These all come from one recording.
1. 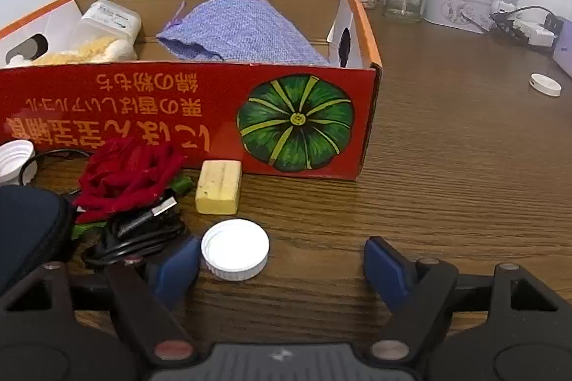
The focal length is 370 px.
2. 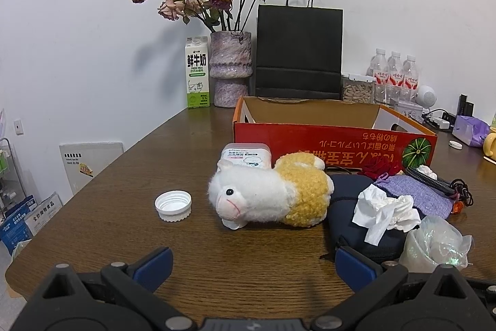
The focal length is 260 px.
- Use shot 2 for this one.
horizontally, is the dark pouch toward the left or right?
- Right.
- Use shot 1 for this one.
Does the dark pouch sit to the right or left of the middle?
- Left.
